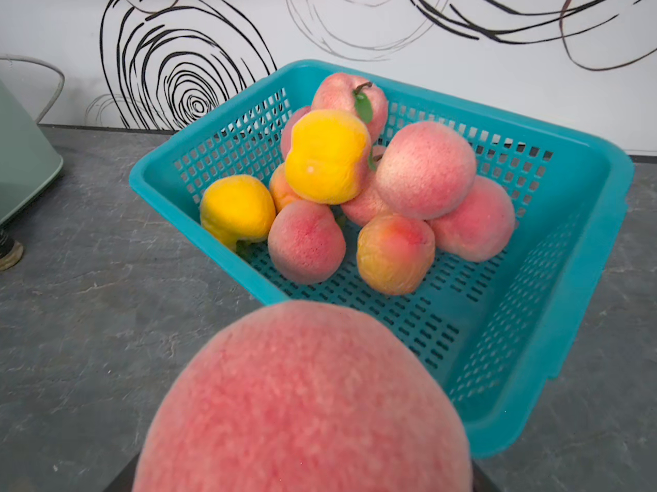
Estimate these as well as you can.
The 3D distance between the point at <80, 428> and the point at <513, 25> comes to 582 millimeters.
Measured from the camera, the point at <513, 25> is 407 millimeters away.
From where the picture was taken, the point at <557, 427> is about 269 millimeters away.
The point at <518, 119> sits 314 millimeters from the camera.
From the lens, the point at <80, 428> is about 282 millimeters away.
